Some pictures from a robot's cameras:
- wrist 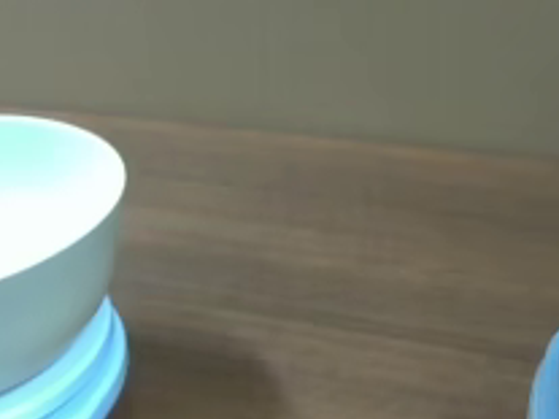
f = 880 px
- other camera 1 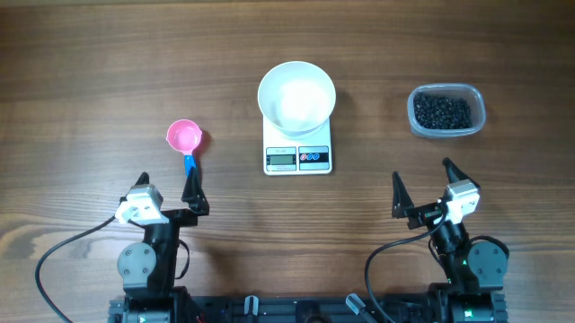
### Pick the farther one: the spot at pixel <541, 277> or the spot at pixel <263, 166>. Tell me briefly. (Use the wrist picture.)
The spot at pixel <263, 166> is farther.

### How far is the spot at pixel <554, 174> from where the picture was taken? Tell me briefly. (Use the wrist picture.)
It's 585 mm away.

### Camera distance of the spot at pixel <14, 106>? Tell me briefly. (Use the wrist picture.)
727 mm from the camera.

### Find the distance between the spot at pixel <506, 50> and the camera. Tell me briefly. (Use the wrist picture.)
The camera is 587 mm from the spot at pixel <506, 50>.

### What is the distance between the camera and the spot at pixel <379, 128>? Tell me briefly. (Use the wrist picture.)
Estimated at 644 mm.

